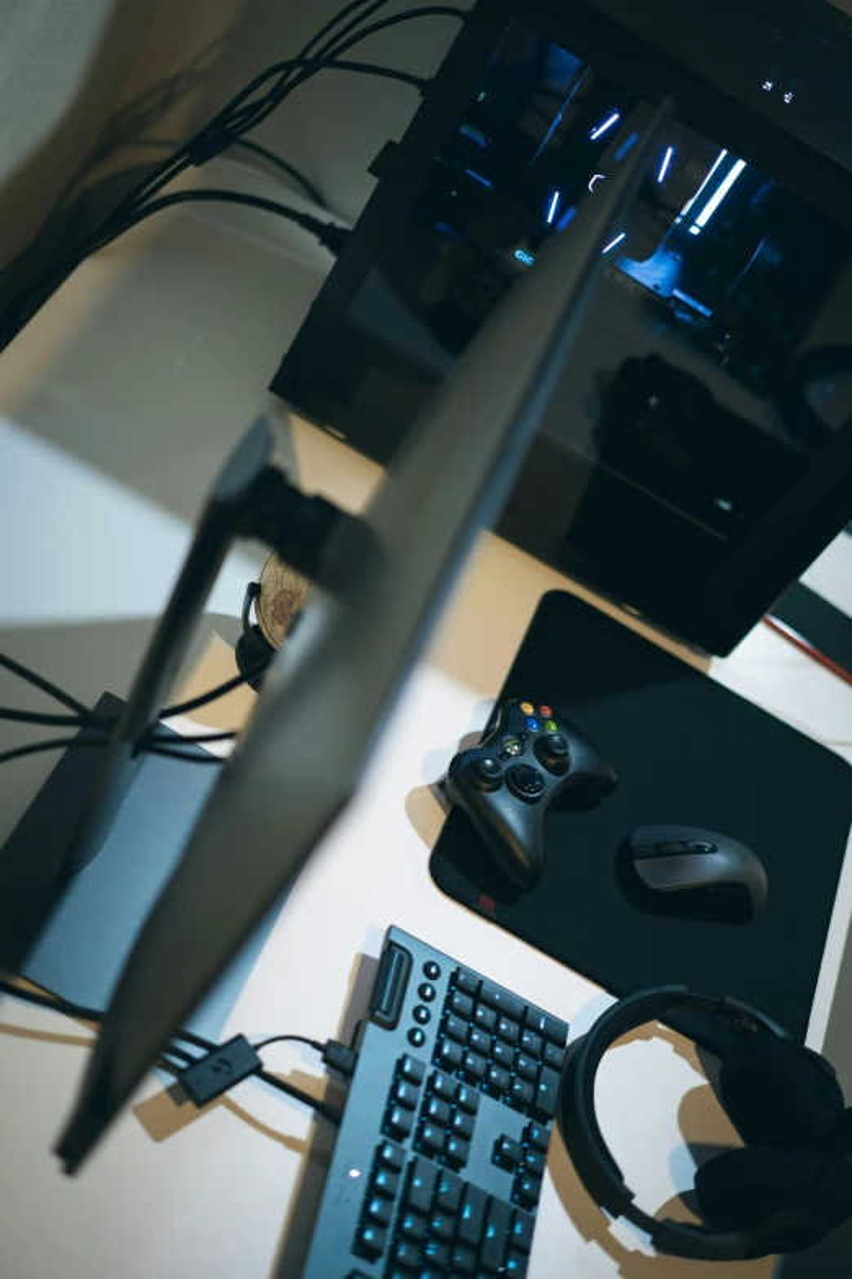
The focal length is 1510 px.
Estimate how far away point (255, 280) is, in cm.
129.8
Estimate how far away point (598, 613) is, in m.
1.260
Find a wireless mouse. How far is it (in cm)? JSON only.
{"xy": [699, 869], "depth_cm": 110.2}
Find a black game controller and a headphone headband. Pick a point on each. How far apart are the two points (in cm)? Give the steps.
Black game controller: pixel (524, 783), depth ≈ 107.6 cm
Headphone headband: pixel (599, 1154), depth ≈ 97.0 cm
Difference across the image ≈ 23.2 cm
Depth difference = 107.6 - 97.0 = 10.6 cm
Distance = √(difference across the image² + depth difference²) = √(23.2² + 10.6²) = 25.5 cm
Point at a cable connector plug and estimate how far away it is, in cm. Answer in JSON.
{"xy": [221, 1070], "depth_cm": 91.2}
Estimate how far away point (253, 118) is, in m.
1.350
